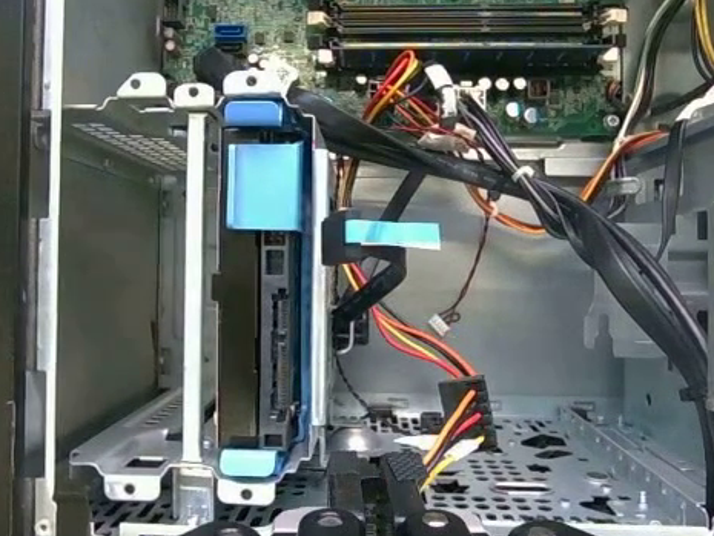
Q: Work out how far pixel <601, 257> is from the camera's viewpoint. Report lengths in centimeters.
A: 22.5 centimeters
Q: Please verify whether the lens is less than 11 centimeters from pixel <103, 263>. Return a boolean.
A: False
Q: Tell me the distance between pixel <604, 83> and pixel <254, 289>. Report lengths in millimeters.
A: 232 millimeters
